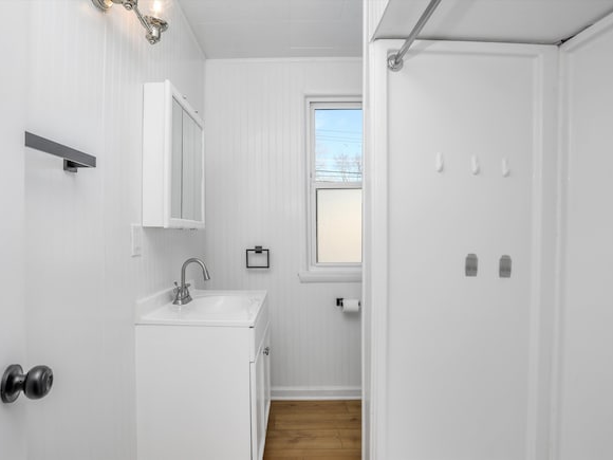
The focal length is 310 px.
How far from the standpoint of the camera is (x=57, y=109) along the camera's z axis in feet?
2.95

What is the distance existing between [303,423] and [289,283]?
0.93 meters

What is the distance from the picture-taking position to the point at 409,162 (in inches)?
45.4

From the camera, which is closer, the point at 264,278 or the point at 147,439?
the point at 147,439

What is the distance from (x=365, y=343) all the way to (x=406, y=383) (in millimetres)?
198

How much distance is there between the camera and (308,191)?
2427mm

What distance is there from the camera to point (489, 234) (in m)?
1.18

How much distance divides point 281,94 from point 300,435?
7.71 feet

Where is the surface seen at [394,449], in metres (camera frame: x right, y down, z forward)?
(0.32, 0.81, 1.16)

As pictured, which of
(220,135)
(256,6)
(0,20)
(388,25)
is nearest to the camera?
(0,20)

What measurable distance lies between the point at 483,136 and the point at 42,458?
1718mm

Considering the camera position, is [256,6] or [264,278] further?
[264,278]

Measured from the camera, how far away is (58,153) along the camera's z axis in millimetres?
811

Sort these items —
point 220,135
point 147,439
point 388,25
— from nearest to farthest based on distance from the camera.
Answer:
point 388,25, point 147,439, point 220,135

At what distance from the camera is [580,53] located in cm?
110

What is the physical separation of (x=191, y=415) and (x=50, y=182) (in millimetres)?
1071

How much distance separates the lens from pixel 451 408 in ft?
3.86

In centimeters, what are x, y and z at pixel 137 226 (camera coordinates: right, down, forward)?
(-74, -1, 135)

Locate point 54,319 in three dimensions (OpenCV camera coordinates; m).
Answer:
(-0.73, 0.26, 0.88)

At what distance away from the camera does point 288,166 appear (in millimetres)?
2399

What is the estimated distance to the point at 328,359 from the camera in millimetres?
2405

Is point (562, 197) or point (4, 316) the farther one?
point (562, 197)

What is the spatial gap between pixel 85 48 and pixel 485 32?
1.35 metres
